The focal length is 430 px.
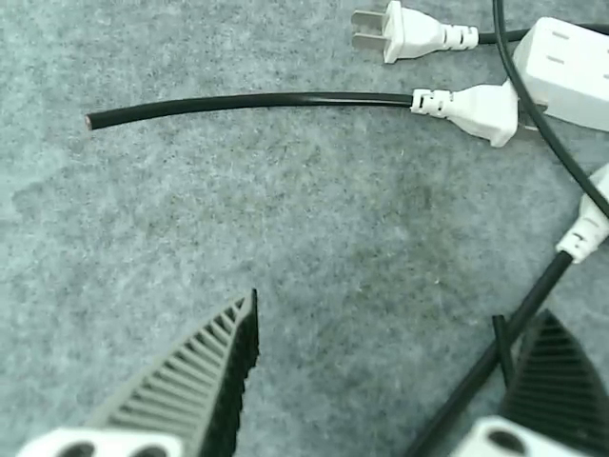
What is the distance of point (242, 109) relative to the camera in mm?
176

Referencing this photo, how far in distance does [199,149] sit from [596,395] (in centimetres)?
14.6

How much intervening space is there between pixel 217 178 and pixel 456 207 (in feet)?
0.303

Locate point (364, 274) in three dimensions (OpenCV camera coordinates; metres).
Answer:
(0.023, 0.017, 0.156)

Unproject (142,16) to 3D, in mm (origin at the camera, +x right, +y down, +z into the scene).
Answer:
(-71, -93, 190)

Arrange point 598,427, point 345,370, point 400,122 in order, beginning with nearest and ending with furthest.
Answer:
point 598,427
point 345,370
point 400,122

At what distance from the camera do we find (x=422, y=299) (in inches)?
6.03

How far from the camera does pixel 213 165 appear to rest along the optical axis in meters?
0.169

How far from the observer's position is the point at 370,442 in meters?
0.139

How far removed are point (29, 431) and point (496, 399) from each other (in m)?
0.153

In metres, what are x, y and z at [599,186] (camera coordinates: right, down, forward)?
(0.107, -0.015, 0.156)

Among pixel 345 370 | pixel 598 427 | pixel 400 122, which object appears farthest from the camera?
pixel 400 122

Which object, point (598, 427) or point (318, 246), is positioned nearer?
point (598, 427)

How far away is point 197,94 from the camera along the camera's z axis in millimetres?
178

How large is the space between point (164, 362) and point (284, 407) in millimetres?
63

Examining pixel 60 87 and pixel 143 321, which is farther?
pixel 60 87

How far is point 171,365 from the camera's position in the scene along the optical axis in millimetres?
93

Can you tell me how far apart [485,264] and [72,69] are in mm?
183

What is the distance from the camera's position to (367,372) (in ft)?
0.478

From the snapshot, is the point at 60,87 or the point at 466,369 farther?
the point at 60,87

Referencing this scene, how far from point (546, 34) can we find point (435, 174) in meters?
0.066

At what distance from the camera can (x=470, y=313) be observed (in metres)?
0.152

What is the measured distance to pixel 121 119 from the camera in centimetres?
17.3
